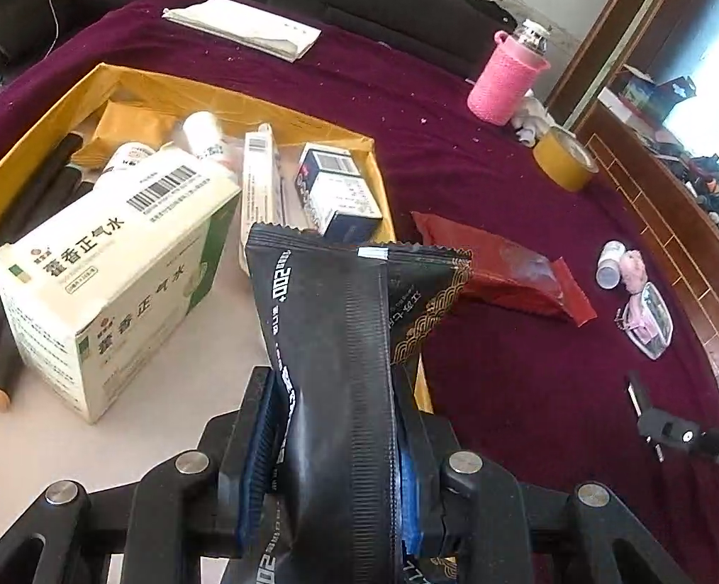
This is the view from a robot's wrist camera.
Q: Estimate the real-world distance between the surface at 554,169 and the white medicine box at pixel 108,280. Reply in plain English.
A: roughly 0.639 metres
Q: Tell me how far into the scene the surface at 56,418 sits, measured from the camera. Reply in plain English.
A: About 0.139 metres from the camera.
Q: Can you tell how far the pink-sleeved bottle at pixel 505,74 is from the camera? Reply in plain English.
A: It's about 0.576 metres away.
Q: Which object lies further away from the lens, the small white bottle at pixel 610,262 or the blue box at pixel 339,188? Reply in plain English.
A: Looks like the small white bottle.
Q: Please tell me the depth of the purple cloth at pixel 500,124 as seen from the camera. Reply in plain English.
A: It's roughly 0.640 metres from the lens.
Q: From the camera, how far is the surface at 445,452? Reply in plain English.
A: 0.087 metres.
Q: what's the real distance the surface at 321,129 to the folded white paper at pixel 244,26
Reply in plain English.
A: Around 0.310 metres, point to point.
